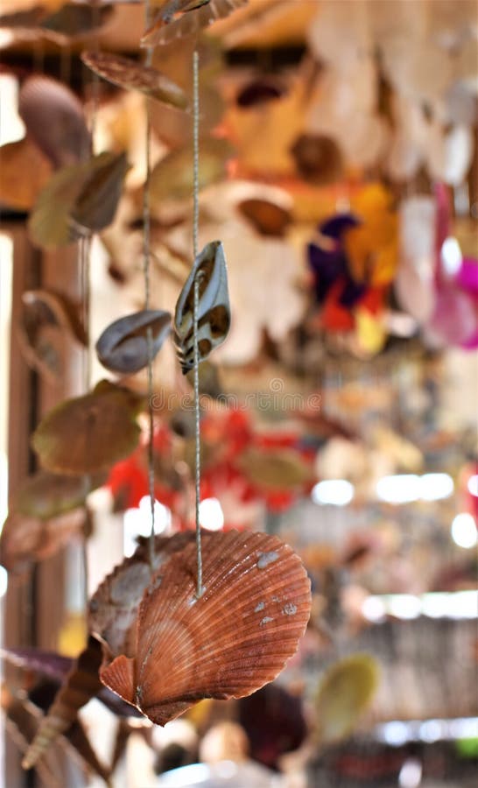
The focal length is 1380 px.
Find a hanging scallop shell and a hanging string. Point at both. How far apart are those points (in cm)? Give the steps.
Hanging scallop shell: at (214, 626), depth ≈ 43.4 cm
Hanging string: at (197, 296), depth ≈ 42.7 cm
Gap across the image ≈ 10.3 cm
Depth gap = 43.4 - 42.7 = 0.7 cm
Straight-line distance = sqrt(gap across the image^2 + depth gap^2) = sqrt(10.3^2 + 0.7^2) = 10.3 cm
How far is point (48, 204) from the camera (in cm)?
60.5
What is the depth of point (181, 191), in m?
0.614
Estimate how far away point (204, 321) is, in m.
0.433
